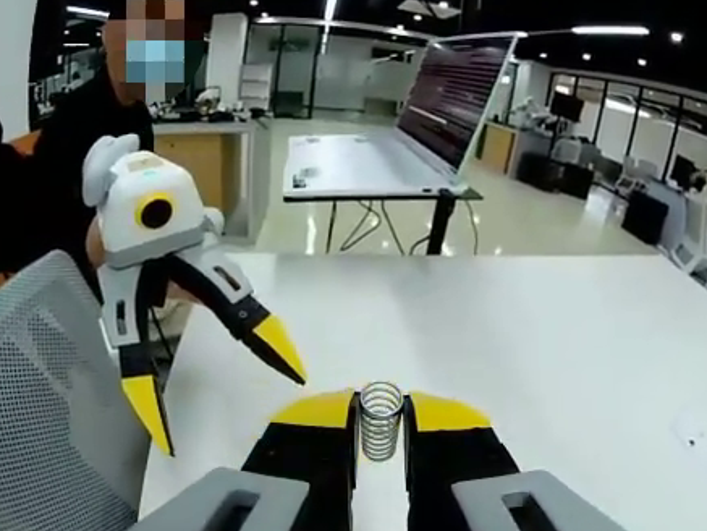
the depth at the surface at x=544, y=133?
About 426.7 centimeters.
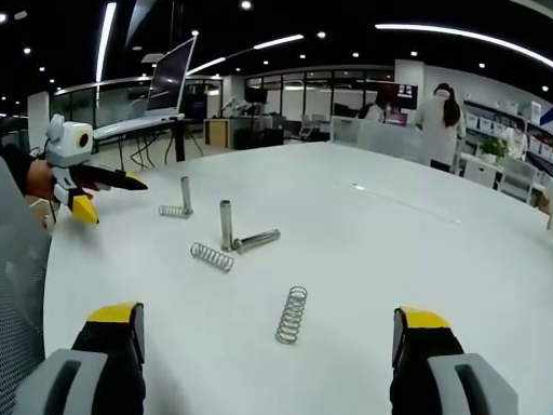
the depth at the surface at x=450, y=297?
About 17.7 centimeters.
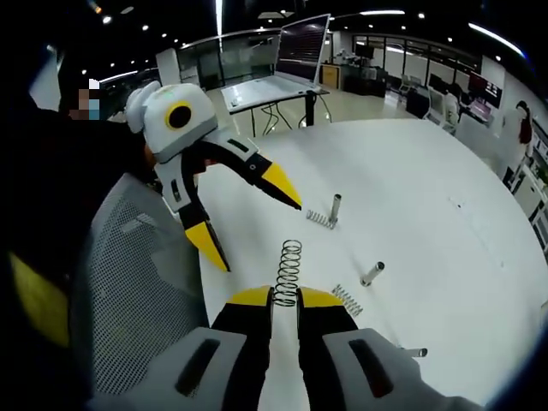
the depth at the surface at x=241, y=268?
About 26.2 centimeters.
